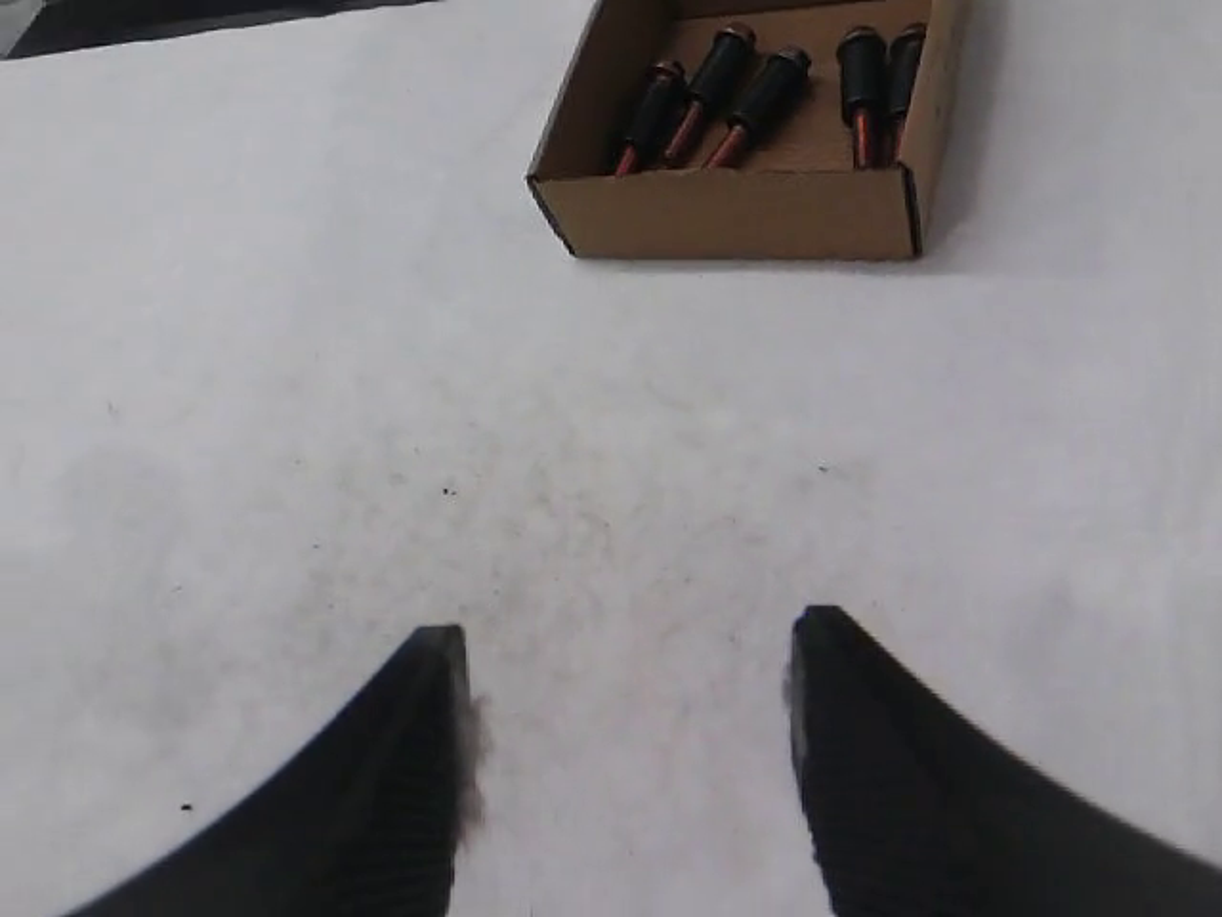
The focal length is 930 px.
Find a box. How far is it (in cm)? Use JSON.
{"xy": [728, 216], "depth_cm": 35.6}
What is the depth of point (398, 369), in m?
0.411
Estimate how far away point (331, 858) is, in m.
0.075
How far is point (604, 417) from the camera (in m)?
0.361
